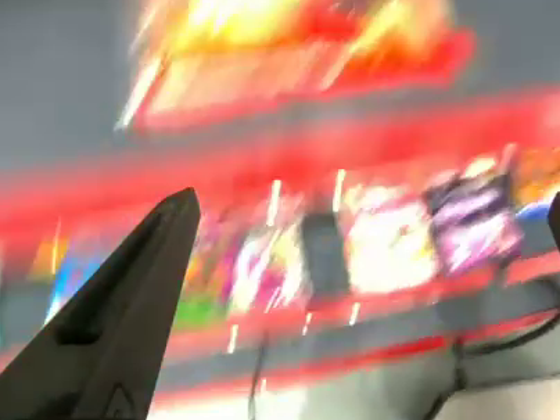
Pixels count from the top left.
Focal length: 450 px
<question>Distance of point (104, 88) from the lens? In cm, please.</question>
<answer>27 cm</answer>
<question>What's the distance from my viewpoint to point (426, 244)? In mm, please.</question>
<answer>620 mm</answer>
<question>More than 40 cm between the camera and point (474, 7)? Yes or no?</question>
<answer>No</answer>
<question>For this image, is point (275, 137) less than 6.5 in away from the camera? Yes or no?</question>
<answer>No</answer>
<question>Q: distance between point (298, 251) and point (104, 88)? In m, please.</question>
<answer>0.40 m</answer>
